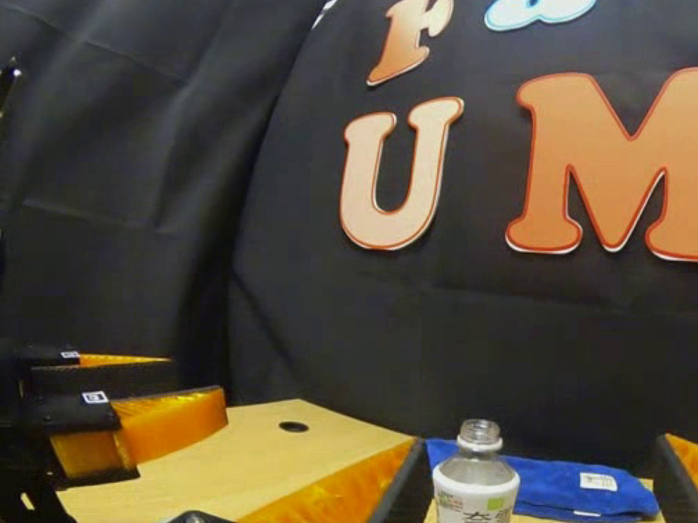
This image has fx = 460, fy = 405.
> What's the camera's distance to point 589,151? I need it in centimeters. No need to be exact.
53 cm.
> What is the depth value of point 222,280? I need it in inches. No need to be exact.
43 in.
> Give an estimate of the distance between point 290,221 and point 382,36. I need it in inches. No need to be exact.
21 in.
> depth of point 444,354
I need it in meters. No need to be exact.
0.67 m.
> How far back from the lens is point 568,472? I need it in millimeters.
456 mm.
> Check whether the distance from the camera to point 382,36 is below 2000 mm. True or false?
True.
